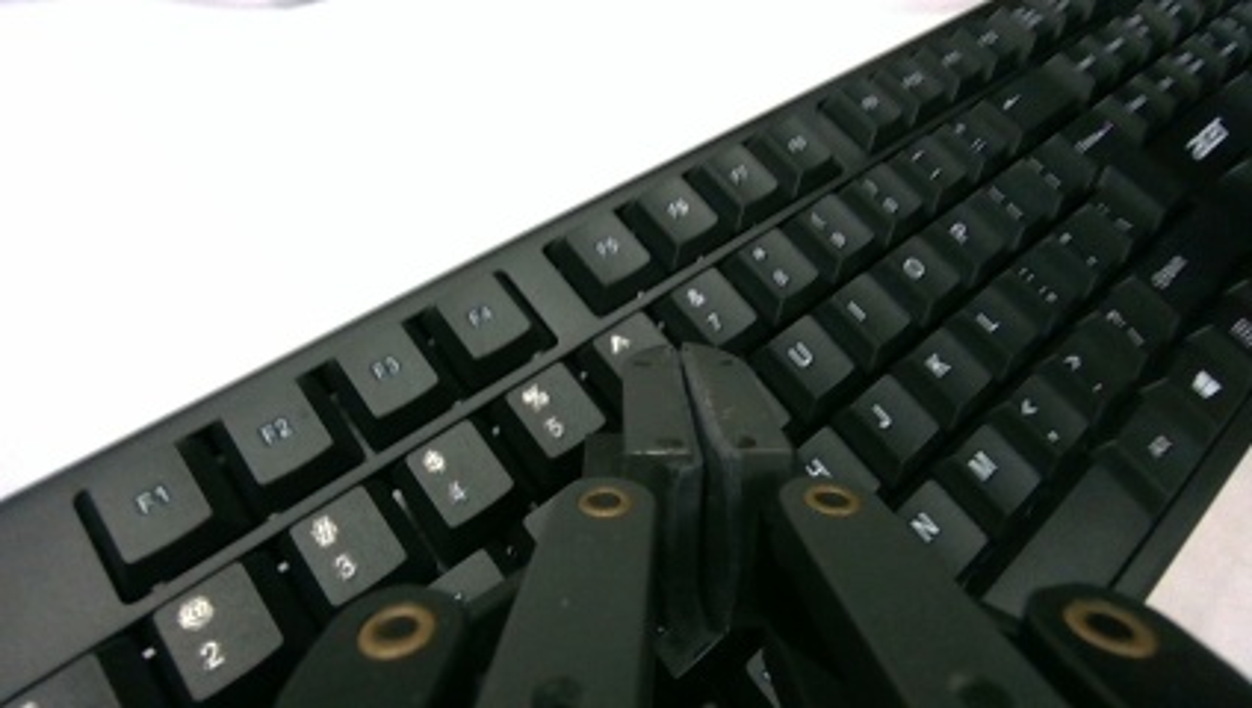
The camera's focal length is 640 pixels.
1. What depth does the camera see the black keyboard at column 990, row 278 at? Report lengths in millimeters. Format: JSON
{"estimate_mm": 148}
